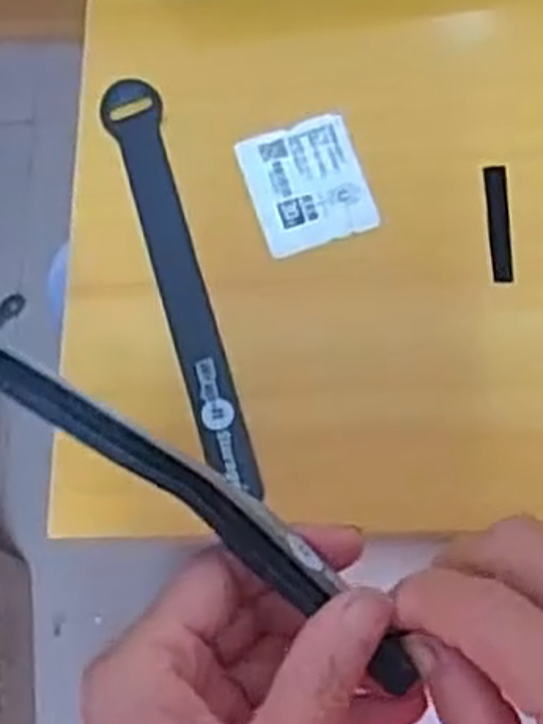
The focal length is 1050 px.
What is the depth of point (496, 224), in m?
0.444
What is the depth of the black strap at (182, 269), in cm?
44.3
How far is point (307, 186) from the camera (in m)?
0.453
